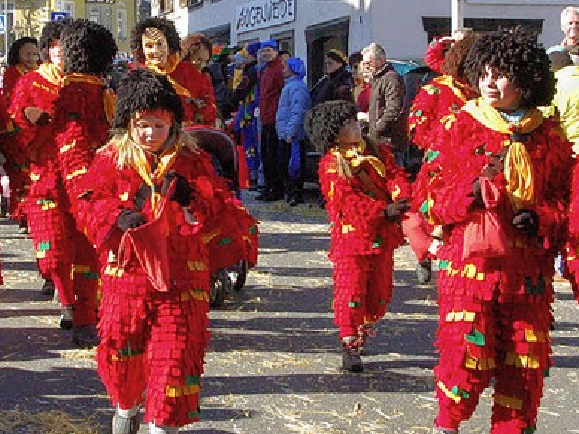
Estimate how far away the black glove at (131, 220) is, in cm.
523.0
